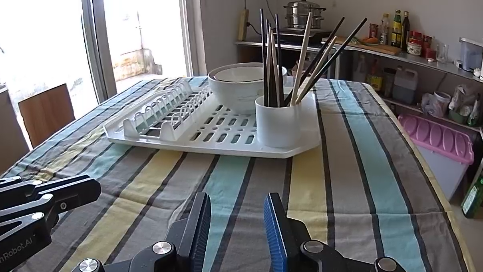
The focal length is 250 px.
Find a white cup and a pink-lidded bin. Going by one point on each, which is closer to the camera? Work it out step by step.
White cup: pixel (277, 124), depth: about 33.3 cm
Pink-lidded bin: pixel (444, 147), depth: about 94.9 cm
Depths: 33.3 < 94.9
Answer: white cup
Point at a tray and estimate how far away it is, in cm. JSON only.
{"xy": [191, 131], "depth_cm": 42.3}
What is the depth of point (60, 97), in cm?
100.2
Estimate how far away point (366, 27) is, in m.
1.412
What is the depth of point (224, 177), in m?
0.316
